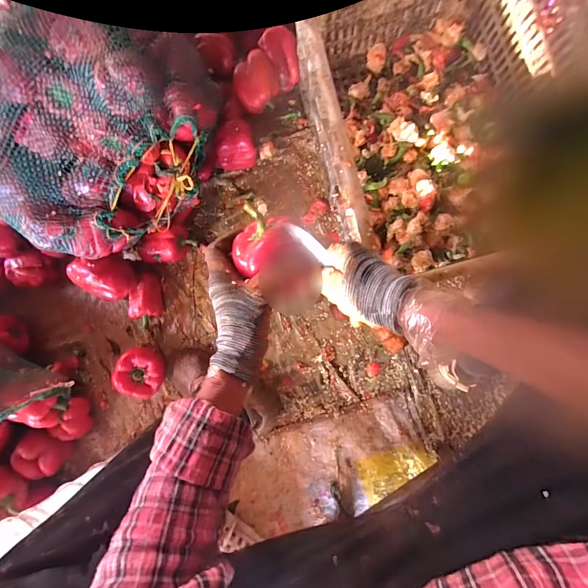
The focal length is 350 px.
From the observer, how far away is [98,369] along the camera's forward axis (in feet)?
2.620

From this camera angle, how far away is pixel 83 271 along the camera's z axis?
2.231 ft

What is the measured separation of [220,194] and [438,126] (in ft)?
1.505

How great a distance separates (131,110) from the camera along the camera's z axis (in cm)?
56.6

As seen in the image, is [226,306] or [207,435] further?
[226,306]

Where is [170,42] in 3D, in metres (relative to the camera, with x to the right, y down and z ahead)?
(-0.205, -0.417, 0.583)

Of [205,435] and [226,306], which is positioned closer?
[205,435]

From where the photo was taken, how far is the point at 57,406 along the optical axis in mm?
691

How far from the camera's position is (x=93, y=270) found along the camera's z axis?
675 millimetres

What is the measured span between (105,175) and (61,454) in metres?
0.593

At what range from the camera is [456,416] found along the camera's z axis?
72.9 centimetres

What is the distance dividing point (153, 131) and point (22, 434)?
66.5cm

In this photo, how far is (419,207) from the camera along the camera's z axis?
64.1 centimetres

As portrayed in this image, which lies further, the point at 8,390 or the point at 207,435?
the point at 8,390

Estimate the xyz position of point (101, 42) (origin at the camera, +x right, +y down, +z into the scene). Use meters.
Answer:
(-0.294, -0.385, 0.538)

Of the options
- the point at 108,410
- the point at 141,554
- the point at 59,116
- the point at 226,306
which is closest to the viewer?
the point at 141,554

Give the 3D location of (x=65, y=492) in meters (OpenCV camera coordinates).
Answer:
(-0.373, 0.323, 0.573)

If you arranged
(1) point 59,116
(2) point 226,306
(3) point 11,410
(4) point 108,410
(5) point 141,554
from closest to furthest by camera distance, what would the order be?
(5) point 141,554
(2) point 226,306
(1) point 59,116
(3) point 11,410
(4) point 108,410

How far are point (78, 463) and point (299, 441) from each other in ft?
1.662

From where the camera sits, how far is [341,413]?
741 millimetres

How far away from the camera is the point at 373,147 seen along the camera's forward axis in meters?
0.701

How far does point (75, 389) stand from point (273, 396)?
0.449 metres

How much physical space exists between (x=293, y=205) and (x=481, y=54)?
1.452ft
